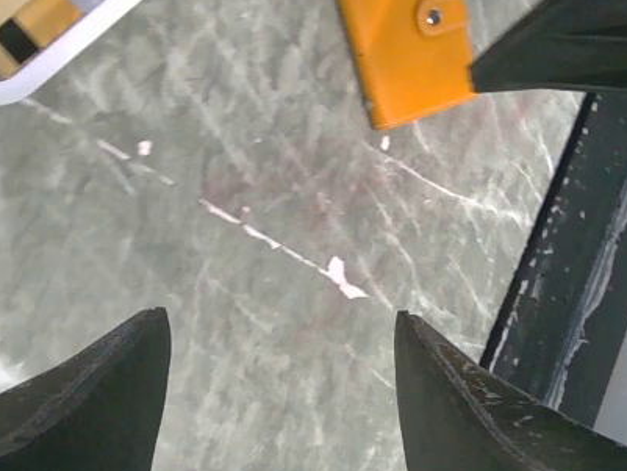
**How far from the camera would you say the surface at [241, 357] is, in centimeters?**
The depth of the surface at [241, 357] is 35.5 centimetres.

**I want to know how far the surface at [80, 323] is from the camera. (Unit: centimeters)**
From where the picture was taken, the surface at [80, 323] is about 31.2 centimetres away.

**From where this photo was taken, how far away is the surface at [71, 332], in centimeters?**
The range from the camera to the surface at [71, 332] is 31.0 centimetres.

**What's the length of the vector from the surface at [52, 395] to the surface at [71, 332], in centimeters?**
The surface at [71, 332] lies at a distance from the surface at [52, 395] of about 23.1 centimetres.

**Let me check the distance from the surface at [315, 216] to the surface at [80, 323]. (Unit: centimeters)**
The distance from the surface at [315, 216] to the surface at [80, 323] is 13.6 centimetres.

